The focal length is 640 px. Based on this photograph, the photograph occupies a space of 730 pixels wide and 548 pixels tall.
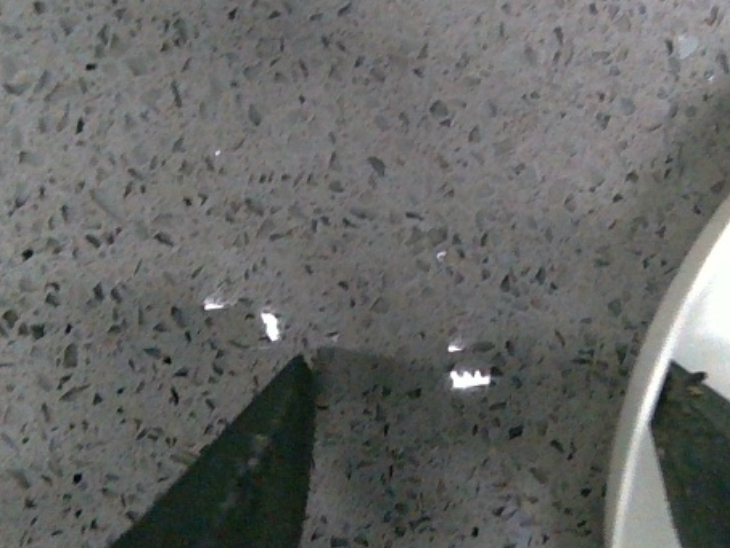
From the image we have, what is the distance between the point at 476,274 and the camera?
99mm

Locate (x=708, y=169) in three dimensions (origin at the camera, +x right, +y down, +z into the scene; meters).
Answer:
(0.056, -0.017, 0.100)

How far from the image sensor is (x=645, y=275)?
101 millimetres

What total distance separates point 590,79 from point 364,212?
0.135 feet

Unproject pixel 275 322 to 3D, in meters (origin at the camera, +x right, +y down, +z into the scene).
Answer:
(-0.013, 0.007, 0.099)

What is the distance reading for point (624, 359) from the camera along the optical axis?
10.2cm

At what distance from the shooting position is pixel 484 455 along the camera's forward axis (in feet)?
0.34

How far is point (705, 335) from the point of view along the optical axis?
0.324 feet

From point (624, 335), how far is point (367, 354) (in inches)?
1.64

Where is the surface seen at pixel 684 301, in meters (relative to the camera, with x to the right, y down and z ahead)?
(0.044, 0.004, 0.085)

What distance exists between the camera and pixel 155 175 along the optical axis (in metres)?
0.10

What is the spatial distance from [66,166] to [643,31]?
0.295ft

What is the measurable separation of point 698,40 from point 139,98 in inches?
3.42

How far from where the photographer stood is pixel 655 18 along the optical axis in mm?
97

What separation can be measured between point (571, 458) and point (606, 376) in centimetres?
1.5

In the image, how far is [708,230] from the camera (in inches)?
3.67

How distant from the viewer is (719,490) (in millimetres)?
77
